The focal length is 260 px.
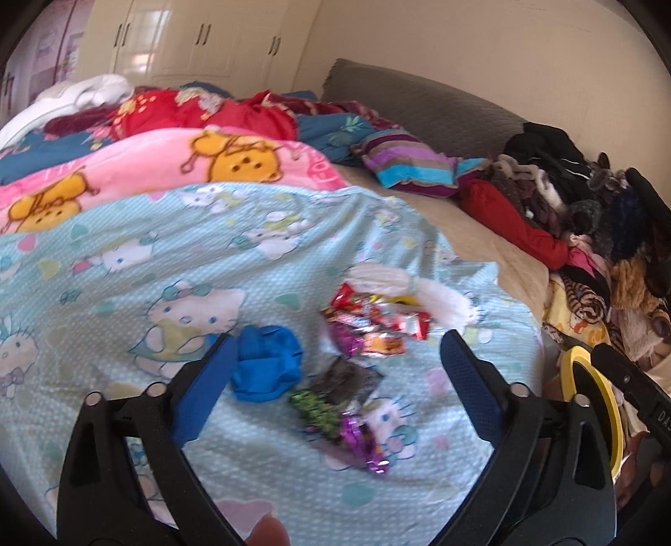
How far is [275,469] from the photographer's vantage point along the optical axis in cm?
13.2

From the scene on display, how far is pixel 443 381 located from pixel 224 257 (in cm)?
27.9

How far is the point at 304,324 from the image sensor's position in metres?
0.25

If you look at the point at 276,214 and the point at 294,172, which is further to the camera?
the point at 294,172

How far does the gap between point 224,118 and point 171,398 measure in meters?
0.69

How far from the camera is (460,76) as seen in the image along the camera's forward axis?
132.7cm

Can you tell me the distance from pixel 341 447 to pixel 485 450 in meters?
0.15

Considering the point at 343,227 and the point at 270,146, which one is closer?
the point at 343,227

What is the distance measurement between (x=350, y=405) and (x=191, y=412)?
12.6 cm

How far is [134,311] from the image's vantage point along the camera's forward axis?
0.18m

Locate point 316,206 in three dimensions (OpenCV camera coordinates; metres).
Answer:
(-0.033, -0.112, 0.464)

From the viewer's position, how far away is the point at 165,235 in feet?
0.91

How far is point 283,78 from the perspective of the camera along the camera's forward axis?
229.7 centimetres

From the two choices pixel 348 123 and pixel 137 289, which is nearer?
pixel 137 289

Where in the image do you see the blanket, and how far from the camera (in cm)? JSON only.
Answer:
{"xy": [126, 269], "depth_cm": 21.5}

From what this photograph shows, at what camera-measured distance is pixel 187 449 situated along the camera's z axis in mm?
124

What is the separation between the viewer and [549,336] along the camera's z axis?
71.8 cm

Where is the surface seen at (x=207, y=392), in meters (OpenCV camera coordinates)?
(-0.046, 0.045, 0.077)
